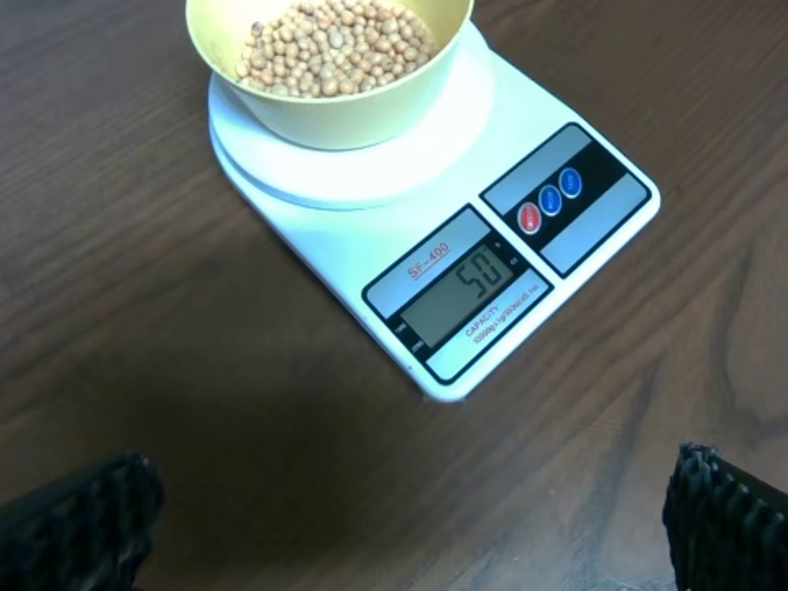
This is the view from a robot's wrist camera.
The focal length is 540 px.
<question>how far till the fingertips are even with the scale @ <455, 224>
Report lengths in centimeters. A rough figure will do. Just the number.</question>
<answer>16</answer>
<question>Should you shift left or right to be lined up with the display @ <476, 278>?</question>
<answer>right</answer>
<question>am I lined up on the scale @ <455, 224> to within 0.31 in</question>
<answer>nope</answer>
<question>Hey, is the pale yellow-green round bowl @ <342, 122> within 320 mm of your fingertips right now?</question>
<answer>yep</answer>
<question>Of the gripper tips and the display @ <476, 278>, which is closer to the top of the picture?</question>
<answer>the display @ <476, 278></answer>
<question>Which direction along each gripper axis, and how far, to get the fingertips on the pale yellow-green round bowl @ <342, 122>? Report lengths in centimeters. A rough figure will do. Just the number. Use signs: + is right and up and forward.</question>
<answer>(-3, 4, 15)</answer>
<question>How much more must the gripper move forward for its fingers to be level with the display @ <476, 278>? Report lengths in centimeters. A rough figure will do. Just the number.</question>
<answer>14</answer>
